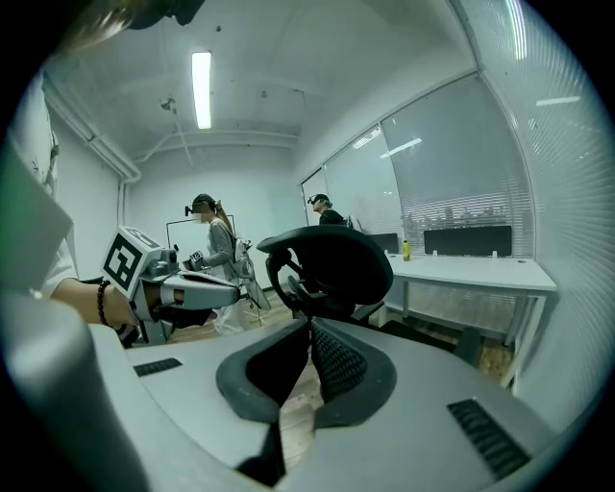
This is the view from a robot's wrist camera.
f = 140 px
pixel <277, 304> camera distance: 8.6ft
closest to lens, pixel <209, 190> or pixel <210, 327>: pixel <210, 327>
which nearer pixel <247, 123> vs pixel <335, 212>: pixel <335, 212>
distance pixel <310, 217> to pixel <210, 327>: 9.5ft
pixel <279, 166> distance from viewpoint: 10.7ft
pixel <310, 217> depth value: 10.7ft
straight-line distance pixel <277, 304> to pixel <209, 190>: 9.0ft
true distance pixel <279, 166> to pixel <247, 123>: 4.0ft
